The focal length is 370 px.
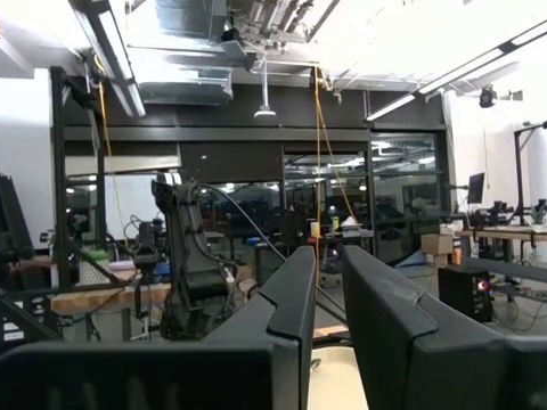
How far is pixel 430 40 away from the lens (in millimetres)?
3937

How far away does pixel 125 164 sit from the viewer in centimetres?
510.8

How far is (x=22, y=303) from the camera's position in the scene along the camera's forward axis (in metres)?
1.682

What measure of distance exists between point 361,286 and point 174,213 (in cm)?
65.3

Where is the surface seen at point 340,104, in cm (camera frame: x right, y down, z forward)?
(99.2, -149.1, 542.5)

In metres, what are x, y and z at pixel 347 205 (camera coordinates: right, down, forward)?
(1.056, 0.008, 5.252)

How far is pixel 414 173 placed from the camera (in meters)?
5.486

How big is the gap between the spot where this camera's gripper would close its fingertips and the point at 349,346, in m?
0.784

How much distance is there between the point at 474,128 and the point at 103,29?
473.3cm

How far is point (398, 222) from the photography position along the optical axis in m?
5.398

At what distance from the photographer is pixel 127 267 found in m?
2.006

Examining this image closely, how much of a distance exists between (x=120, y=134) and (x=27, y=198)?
1.618 metres

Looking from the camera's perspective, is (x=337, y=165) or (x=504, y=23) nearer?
(x=504, y=23)

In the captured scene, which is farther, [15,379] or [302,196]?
[302,196]

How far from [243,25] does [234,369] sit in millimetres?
4158

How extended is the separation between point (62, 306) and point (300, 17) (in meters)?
3.207

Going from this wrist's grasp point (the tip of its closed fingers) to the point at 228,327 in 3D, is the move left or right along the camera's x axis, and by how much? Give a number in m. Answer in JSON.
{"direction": "left", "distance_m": 0.026}

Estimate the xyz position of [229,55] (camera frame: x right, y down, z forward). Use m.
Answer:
(-0.441, -1.532, 3.823)

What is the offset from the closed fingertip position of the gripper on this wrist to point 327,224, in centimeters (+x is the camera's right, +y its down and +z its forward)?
(73.2, 25.5, 496.4)

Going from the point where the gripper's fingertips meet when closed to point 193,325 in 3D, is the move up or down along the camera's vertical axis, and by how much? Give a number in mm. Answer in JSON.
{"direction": "down", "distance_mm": 178}

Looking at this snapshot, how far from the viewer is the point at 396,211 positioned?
5411 mm

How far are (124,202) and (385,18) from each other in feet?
10.997

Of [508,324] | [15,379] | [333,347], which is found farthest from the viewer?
[508,324]

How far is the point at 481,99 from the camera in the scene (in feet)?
16.324

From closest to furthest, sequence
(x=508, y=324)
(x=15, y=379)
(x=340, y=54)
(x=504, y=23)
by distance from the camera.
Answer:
(x=15, y=379) → (x=508, y=324) → (x=504, y=23) → (x=340, y=54)

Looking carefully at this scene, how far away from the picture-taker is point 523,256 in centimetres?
327.2

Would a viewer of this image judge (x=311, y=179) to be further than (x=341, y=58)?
Yes
